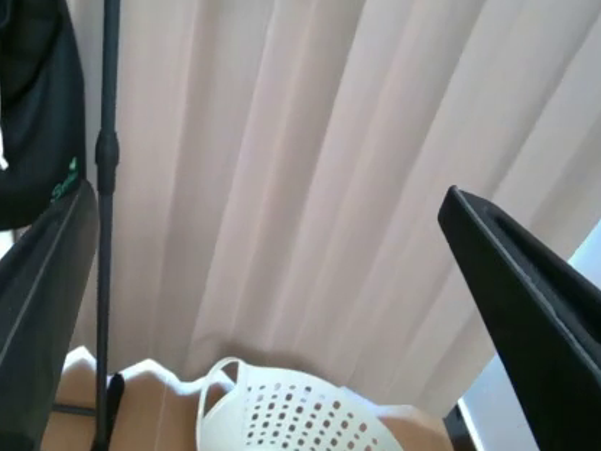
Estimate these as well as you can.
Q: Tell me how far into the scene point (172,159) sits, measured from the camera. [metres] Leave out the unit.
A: 0.916
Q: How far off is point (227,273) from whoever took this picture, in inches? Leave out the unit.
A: 41.6
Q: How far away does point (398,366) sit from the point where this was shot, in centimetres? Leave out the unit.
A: 134.2
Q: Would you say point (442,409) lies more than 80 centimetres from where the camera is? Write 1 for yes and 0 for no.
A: 1
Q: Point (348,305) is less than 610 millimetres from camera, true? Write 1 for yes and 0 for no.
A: 0
